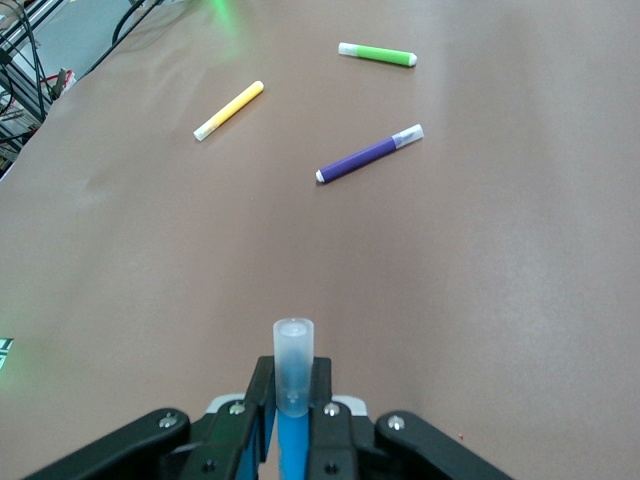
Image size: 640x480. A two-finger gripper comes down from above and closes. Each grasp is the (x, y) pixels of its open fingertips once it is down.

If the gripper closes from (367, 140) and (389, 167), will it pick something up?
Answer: Yes

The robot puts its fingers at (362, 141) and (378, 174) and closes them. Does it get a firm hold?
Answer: Yes

